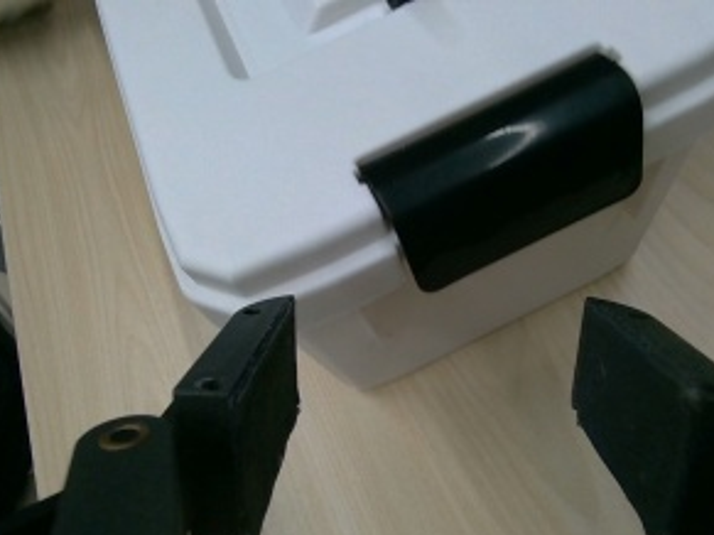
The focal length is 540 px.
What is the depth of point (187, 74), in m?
0.159
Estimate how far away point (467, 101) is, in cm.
13.4
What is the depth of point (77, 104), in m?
0.391
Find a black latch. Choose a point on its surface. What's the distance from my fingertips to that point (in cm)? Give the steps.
Where the fingertips would meet: at (426, 325), depth ≈ 11.2 cm
Black latch: at (504, 168), depth ≈ 12.8 cm
Forward = object depth − fingertip depth = 12.8 − 11.2 = 1.6 cm
Right of the fingertips ≈ 2.0 cm
Down from the fingertips ≈ -3.7 cm
Total distance = √(forward² + right² + down²) = √(1.6² + 2.0² + (-3.7)²) = 4.5 cm
